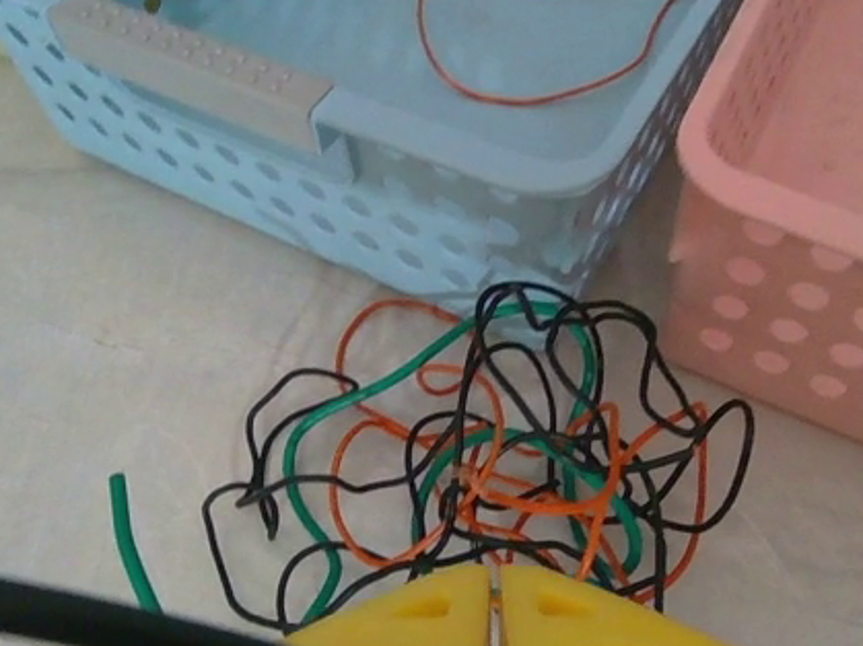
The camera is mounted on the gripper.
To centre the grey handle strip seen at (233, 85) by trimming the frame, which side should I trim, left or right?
Right
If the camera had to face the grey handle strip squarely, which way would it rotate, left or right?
Left
